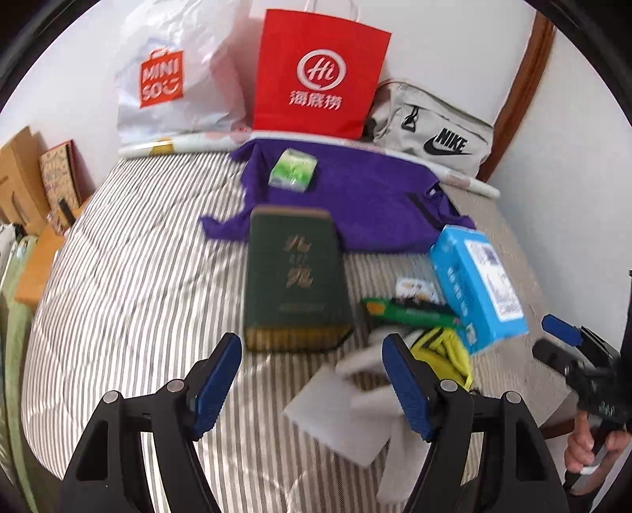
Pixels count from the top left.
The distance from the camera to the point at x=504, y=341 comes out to 257 mm.
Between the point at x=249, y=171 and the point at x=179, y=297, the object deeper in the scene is the point at x=249, y=171.
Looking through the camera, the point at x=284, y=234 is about 200 mm away.
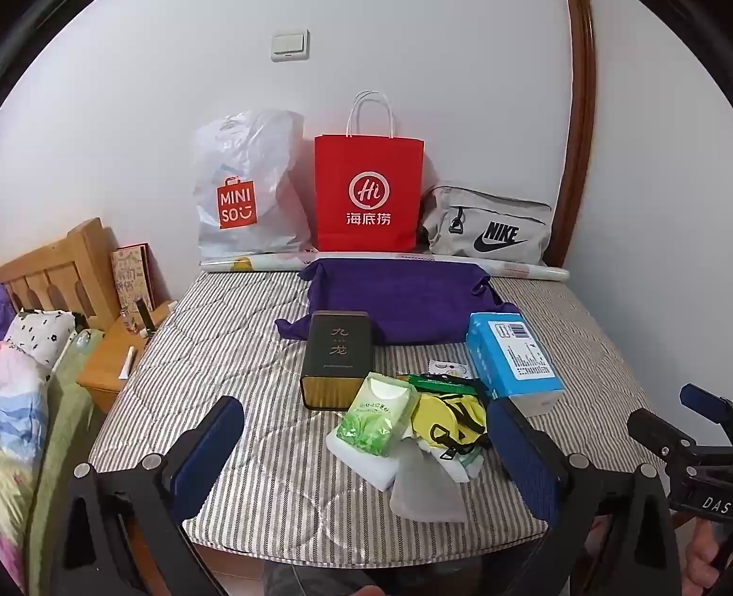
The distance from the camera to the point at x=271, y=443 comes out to 285 mm.
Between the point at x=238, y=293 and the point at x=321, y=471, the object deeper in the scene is the point at x=238, y=293.
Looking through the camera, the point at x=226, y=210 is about 531 mm away.
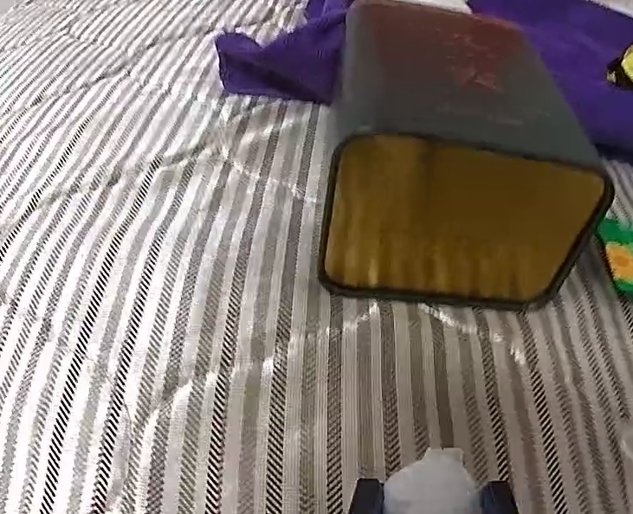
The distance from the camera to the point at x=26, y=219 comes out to 194 mm.
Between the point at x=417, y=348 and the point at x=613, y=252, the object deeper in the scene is the point at x=613, y=252.
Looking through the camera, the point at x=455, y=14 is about 204 mm away.
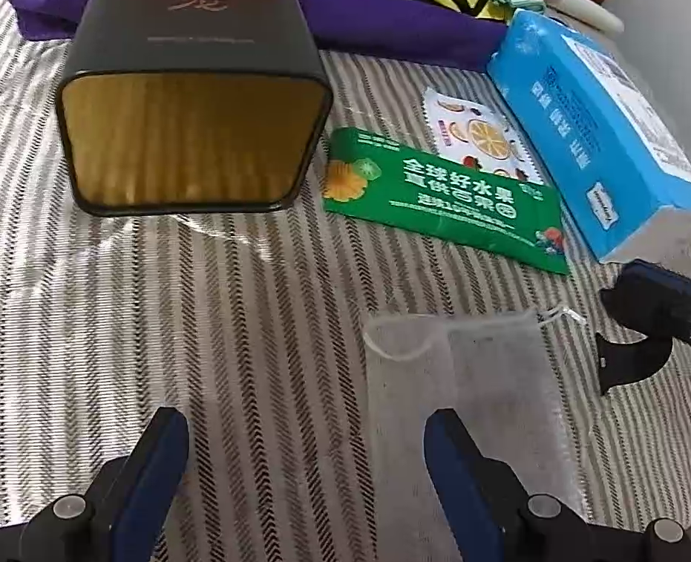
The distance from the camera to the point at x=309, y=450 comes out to 130 mm.
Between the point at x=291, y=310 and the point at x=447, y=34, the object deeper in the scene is the point at x=447, y=34.
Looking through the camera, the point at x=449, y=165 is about 206 mm away.
